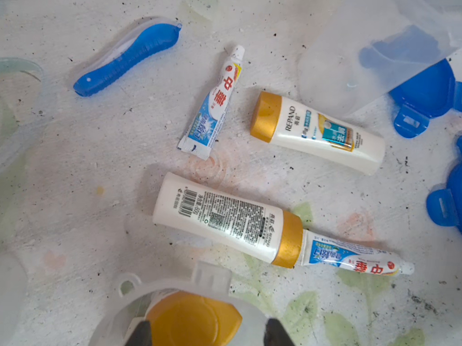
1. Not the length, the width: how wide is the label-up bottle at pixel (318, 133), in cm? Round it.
Roughly 3 centimetres
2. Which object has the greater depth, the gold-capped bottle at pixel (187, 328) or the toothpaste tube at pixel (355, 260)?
The toothpaste tube
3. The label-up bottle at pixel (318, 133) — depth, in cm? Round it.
Roughly 26 centimetres
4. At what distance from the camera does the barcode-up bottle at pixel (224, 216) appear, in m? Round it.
Roughly 0.23 metres
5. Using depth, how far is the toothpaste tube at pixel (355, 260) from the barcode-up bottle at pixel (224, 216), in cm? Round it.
Roughly 11 centimetres
